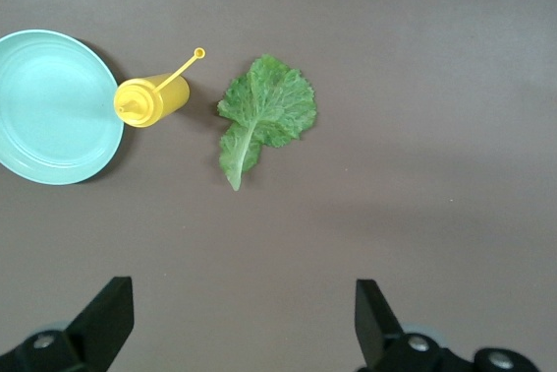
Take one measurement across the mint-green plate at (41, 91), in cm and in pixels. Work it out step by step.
Real size: about 19.8 cm
Edges: (33, 30), (56, 184)
Apparent size = sqrt((56 - 33)^2 + (184 - 30)^2) = 156 px
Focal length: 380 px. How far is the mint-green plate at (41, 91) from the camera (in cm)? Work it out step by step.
Distance from the camera = focal length * real size / apparent size = 380 * 19.8 / 156 = 48.2 cm
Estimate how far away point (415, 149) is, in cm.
51.5
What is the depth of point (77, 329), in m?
0.11
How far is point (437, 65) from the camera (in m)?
0.49
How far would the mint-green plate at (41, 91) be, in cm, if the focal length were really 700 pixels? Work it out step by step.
Distance from the camera = focal length * real size / apparent size = 700 * 19.8 / 156 = 88.8 cm
